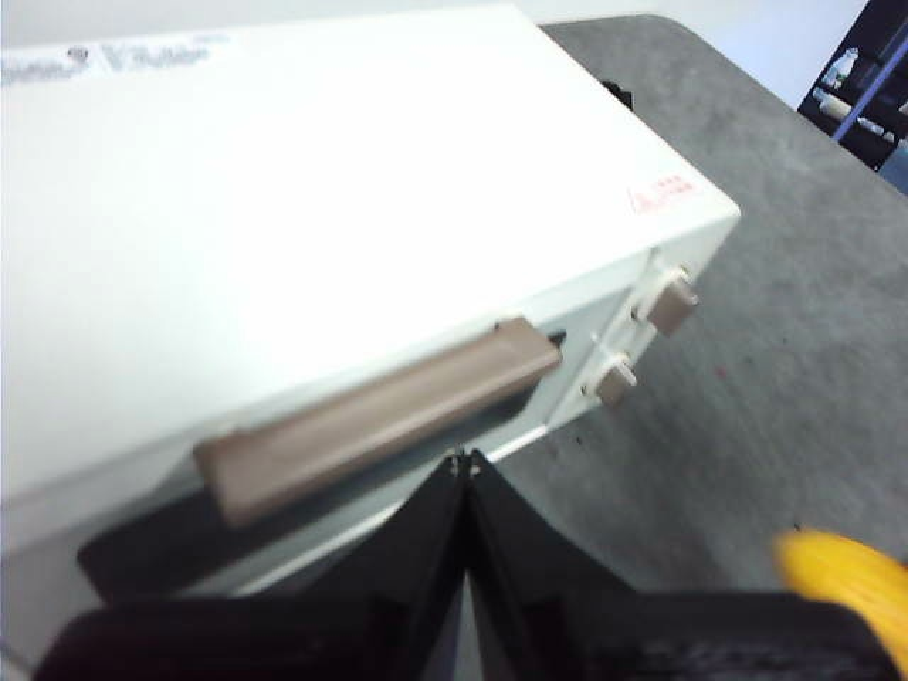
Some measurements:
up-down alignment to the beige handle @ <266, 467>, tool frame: down: 4 cm
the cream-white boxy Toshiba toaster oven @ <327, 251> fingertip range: 15 cm
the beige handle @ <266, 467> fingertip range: 10 cm
